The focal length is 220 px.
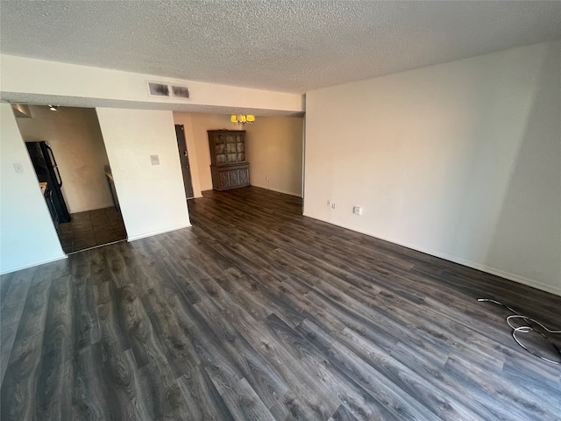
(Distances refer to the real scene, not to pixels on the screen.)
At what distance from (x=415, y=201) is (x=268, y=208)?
315cm

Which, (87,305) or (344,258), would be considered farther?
(344,258)

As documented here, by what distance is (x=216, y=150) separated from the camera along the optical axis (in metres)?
6.89

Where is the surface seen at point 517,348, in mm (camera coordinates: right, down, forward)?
(1839, 1071, 1724)

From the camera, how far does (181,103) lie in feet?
9.99

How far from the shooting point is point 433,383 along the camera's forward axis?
148 cm

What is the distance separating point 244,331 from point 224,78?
3021 millimetres

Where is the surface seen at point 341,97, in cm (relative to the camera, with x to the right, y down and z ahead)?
(98, -182, 359)

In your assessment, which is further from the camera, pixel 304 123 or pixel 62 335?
pixel 304 123

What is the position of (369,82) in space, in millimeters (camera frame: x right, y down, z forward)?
(1287, -1858, 3215)

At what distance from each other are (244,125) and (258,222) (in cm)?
455

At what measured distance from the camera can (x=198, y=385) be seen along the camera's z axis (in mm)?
1494

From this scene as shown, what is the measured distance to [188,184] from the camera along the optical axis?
21.0ft

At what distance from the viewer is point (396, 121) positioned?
3070 mm

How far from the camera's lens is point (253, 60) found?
2342mm

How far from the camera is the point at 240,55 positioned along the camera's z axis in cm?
219

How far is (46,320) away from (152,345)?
1.20 metres

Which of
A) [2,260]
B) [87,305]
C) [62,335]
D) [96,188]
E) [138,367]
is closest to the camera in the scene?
[138,367]

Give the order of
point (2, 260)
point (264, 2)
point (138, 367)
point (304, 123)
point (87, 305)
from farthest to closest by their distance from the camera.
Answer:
point (304, 123) → point (2, 260) → point (87, 305) → point (138, 367) → point (264, 2)

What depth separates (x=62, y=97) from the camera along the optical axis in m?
2.40

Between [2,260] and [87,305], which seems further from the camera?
[2,260]

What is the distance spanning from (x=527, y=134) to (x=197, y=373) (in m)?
3.63

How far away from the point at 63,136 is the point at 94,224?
2.09 m
